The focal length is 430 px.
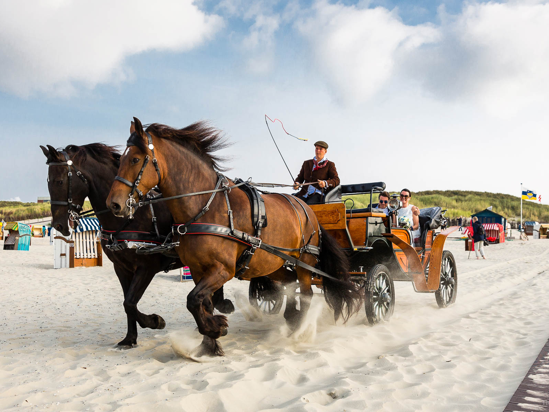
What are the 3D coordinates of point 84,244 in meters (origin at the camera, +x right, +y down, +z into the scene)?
(-6.22, 1.28, 14.31)

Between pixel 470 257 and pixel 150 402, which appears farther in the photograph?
pixel 470 257

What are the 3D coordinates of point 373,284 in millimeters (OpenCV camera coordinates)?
(1253, 992, 5446)

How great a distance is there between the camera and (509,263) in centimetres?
1562

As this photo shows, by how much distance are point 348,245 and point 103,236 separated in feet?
10.3

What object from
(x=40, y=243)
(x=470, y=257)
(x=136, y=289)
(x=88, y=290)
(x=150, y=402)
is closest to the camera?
(x=150, y=402)

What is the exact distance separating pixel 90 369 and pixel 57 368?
1.09ft

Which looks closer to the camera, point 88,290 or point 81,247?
point 88,290

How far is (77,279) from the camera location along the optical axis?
11.5 m

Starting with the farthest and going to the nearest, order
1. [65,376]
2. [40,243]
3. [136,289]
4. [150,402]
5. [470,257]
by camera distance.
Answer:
[40,243] → [470,257] → [136,289] → [65,376] → [150,402]

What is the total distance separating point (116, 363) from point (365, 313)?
3836mm

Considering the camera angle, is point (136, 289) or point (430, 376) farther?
point (136, 289)

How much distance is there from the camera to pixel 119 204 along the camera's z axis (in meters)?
3.56

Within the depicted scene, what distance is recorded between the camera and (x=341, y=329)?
562 cm

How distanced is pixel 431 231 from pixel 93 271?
1030 cm

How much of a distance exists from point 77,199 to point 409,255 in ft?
14.9

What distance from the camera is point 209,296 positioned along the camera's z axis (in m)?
3.89

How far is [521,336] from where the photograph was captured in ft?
16.3

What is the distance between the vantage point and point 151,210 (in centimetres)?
465

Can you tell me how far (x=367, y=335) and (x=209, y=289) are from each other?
90.4 inches

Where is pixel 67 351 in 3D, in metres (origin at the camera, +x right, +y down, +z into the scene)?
(-2.19, 1.54, 4.64)

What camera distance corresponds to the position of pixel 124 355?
445 centimetres

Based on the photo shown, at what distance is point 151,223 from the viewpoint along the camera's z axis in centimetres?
465
